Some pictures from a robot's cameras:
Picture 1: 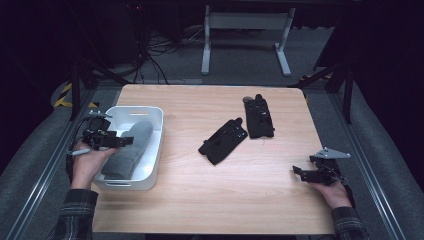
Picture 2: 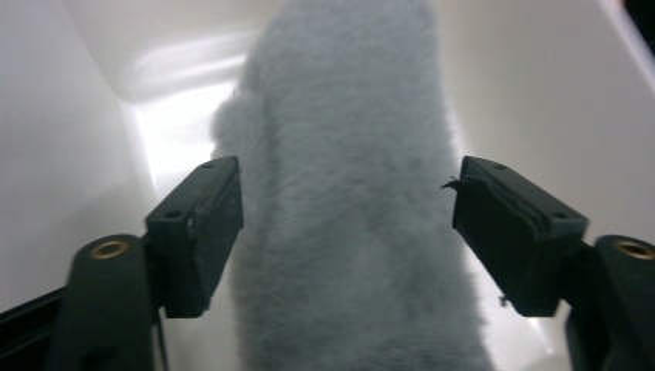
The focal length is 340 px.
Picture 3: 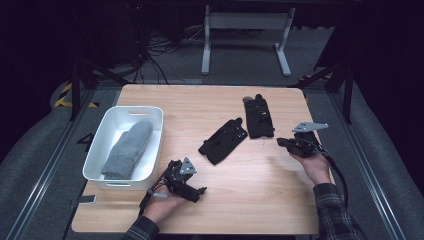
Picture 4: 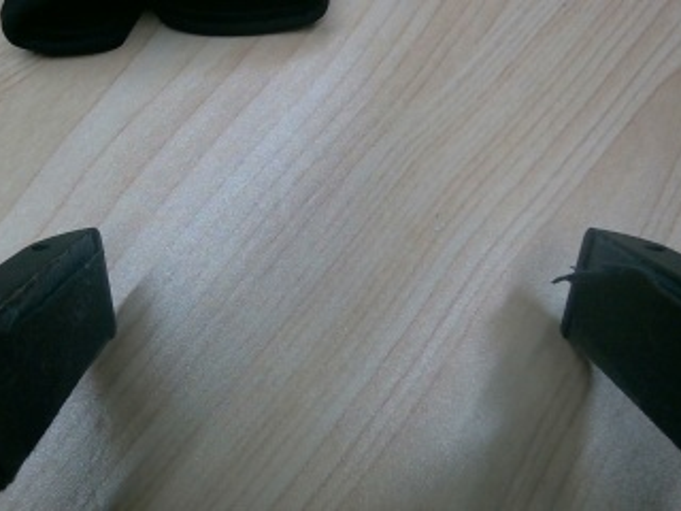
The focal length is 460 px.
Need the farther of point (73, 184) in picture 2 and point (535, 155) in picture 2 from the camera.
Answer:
Point (535, 155) in picture 2
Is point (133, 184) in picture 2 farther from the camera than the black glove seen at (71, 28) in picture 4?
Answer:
Yes
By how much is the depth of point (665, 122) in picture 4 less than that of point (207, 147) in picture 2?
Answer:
6.1 cm
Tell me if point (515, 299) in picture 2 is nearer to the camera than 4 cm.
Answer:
No
